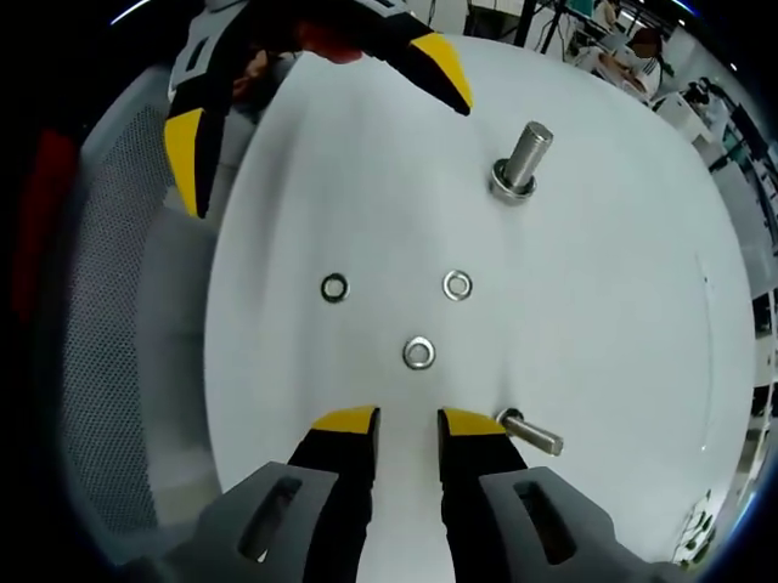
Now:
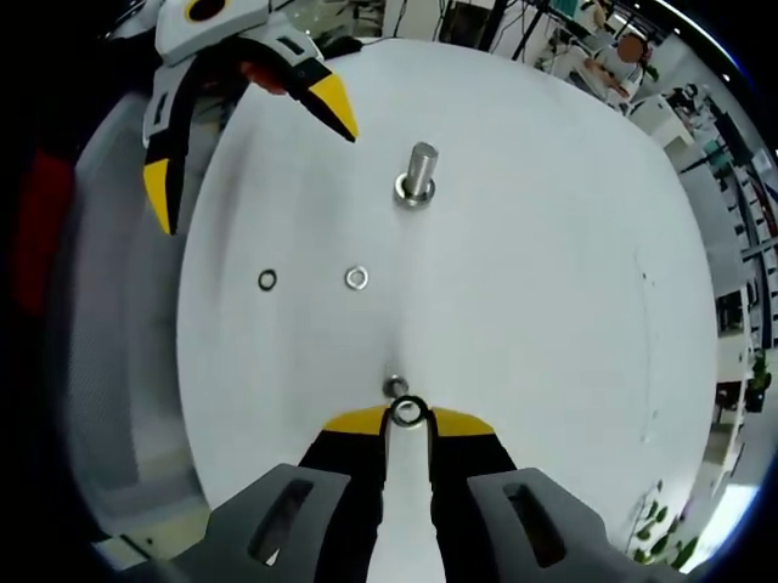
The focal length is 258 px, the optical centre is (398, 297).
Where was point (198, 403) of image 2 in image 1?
[236, 444]
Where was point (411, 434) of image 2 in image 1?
hidden
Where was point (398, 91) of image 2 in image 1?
hidden
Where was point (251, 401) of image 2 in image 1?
hidden
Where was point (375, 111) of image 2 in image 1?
hidden
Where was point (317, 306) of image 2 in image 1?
[407, 322]
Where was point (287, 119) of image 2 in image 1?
[341, 104]
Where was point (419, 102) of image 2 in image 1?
[486, 93]
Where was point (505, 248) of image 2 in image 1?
[602, 251]
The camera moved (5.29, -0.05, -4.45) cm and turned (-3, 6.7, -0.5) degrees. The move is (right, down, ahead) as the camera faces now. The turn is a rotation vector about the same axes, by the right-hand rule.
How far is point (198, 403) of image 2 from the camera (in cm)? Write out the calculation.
Same point in image 1: (236, 444)
Lens distortion: too large to triangulate
Depth ~ 17.4 cm
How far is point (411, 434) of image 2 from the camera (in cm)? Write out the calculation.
Same point in image 1: hidden, so can't triangulate
Depth ~ 19.1 cm
